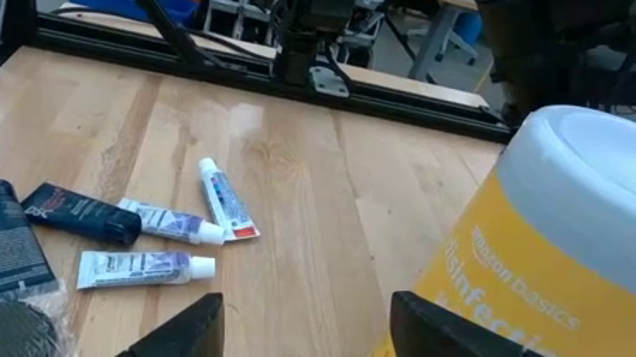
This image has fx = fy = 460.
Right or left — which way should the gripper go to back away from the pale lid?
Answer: Right
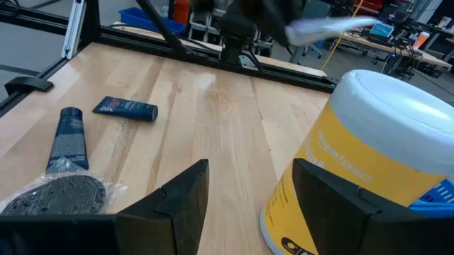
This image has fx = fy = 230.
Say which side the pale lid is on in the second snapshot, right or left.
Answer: Right
